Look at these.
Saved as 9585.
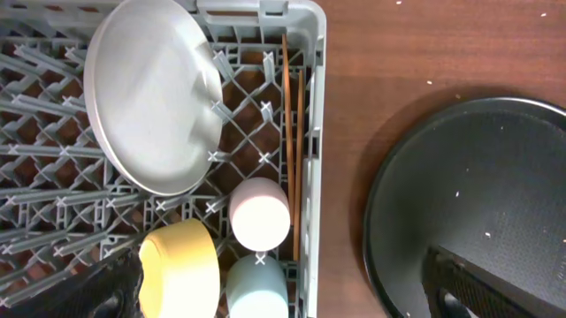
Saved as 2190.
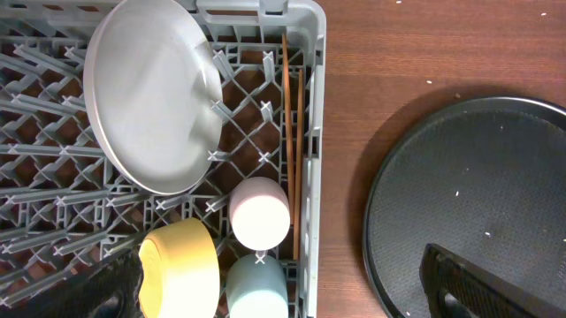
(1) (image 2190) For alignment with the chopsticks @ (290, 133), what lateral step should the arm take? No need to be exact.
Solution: right by 1 cm
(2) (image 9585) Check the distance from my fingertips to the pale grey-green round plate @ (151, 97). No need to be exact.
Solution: 24 cm
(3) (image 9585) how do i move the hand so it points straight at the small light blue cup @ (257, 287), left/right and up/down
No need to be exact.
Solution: left by 3 cm, then down by 17 cm
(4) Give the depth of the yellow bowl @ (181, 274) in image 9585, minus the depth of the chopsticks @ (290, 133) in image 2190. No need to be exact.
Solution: -10 cm
